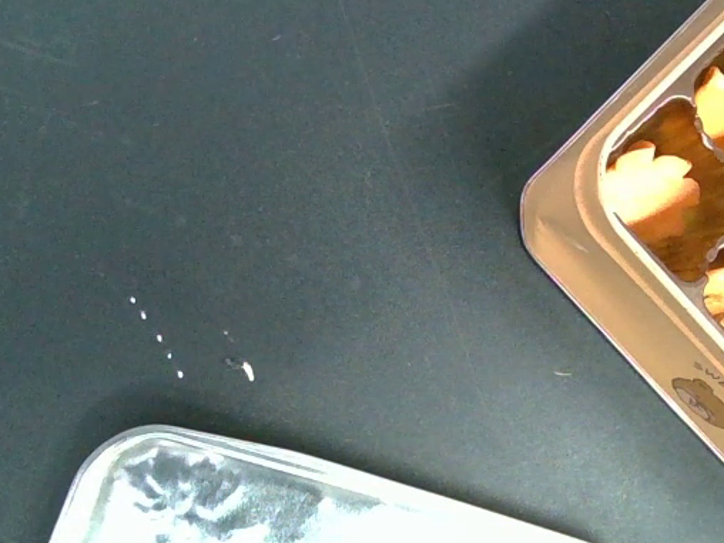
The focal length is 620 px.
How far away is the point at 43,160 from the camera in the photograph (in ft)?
0.65

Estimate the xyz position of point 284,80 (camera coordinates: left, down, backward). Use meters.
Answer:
(0.025, -0.062, -0.207)

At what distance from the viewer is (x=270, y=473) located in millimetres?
192

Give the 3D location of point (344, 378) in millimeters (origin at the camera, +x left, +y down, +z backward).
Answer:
(5, 34, -200)

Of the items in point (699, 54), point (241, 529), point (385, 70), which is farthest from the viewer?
point (385, 70)

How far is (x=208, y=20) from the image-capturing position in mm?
206

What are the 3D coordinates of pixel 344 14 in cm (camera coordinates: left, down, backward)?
(0.5, -8.6, -21.1)

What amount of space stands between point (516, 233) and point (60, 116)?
14.8cm

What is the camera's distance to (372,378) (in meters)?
0.20

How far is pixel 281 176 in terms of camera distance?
0.20m

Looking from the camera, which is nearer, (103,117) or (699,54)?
(699,54)

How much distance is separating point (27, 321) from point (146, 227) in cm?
4.3

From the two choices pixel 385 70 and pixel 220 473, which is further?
pixel 385 70

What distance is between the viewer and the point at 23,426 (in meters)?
0.19

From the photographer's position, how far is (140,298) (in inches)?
7.72

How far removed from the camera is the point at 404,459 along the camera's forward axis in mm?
200

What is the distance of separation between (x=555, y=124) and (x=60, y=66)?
16.1cm

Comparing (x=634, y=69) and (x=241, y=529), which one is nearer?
(x=241, y=529)

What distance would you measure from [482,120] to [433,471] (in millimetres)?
120

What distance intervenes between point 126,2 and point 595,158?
0.15 meters

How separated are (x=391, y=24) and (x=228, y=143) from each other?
2.68 inches

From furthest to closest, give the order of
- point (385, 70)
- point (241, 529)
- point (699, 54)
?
point (385, 70), point (241, 529), point (699, 54)

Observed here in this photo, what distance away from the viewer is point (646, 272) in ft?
0.52
